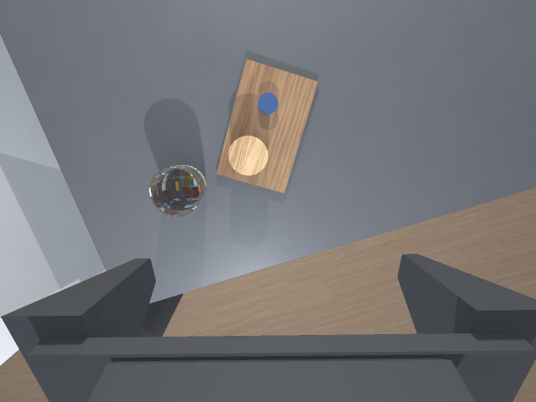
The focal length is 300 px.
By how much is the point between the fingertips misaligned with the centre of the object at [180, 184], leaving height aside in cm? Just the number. 12.1
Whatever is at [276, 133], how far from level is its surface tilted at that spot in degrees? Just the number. 0
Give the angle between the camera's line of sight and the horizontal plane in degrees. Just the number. 79
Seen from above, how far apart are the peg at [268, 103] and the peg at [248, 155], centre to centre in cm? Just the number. 7.8
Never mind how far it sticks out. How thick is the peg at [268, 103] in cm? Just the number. 2.9
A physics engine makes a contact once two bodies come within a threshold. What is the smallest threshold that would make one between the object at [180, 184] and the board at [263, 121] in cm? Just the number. 1.9
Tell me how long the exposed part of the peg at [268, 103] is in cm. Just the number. 1.2
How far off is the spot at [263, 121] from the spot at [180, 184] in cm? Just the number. 15.8
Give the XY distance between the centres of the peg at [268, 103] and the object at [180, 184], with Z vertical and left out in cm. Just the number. 17.3
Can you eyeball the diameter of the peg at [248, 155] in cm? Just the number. 5.4
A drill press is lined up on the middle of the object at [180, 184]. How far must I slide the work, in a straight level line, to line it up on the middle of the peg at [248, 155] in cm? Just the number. 10.8
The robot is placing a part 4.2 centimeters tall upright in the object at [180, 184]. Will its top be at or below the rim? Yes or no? yes
